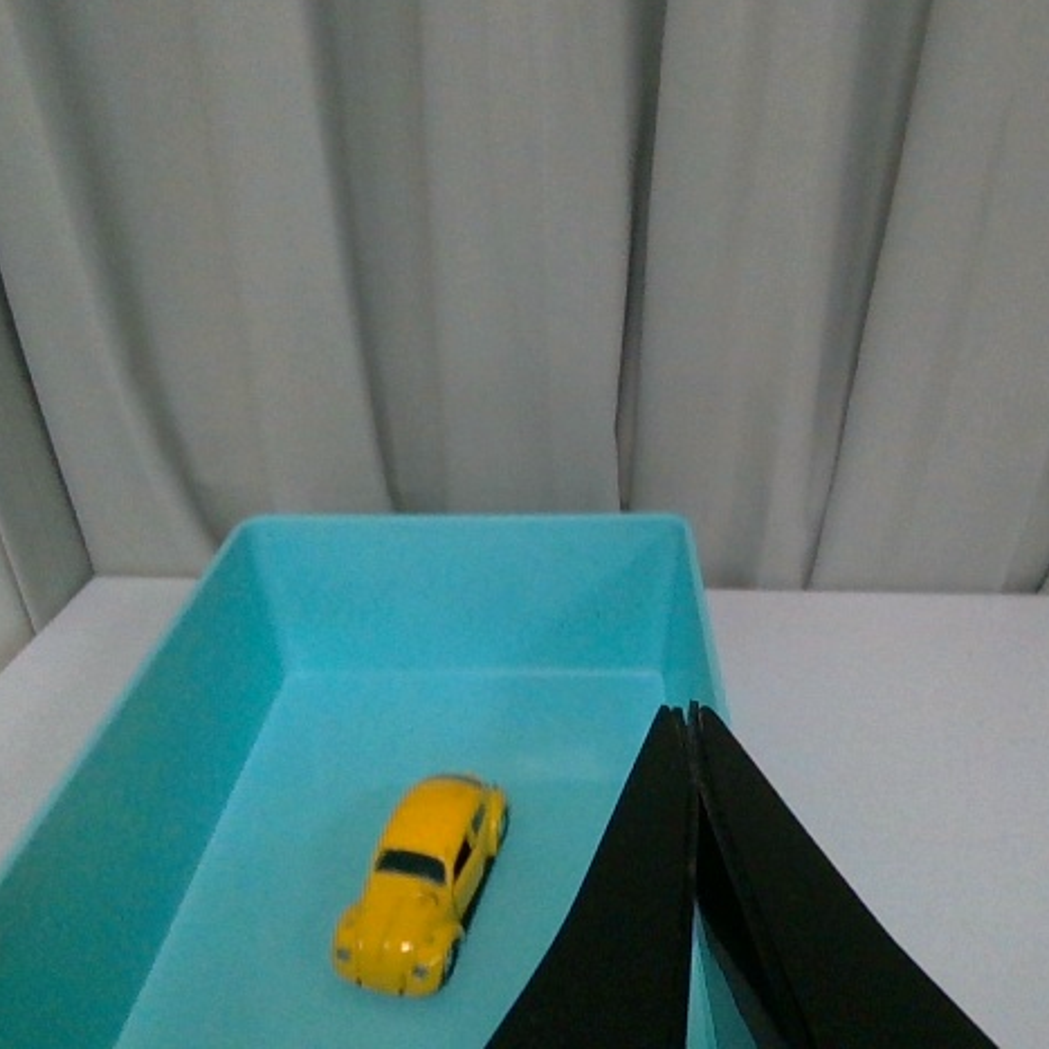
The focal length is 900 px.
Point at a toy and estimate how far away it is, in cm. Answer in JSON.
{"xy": [396, 942], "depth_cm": 32.9}
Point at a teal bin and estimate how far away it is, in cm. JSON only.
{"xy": [351, 657], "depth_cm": 51.2}
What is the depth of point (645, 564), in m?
0.482
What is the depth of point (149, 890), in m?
0.356
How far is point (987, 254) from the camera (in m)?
0.457
